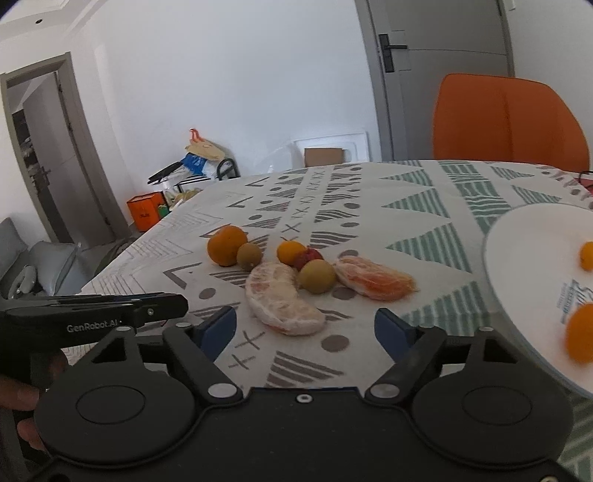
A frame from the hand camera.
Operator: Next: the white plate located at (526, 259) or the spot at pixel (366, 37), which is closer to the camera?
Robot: the white plate located at (526, 259)
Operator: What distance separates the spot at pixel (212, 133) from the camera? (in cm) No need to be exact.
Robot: 178 cm
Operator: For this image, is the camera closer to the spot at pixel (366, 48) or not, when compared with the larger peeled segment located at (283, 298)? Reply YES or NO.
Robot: NO
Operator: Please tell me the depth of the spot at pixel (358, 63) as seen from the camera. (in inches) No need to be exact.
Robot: 51 in
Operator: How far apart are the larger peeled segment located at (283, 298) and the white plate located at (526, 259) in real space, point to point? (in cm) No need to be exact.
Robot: 20 cm
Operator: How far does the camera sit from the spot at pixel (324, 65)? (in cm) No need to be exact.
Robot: 135 cm
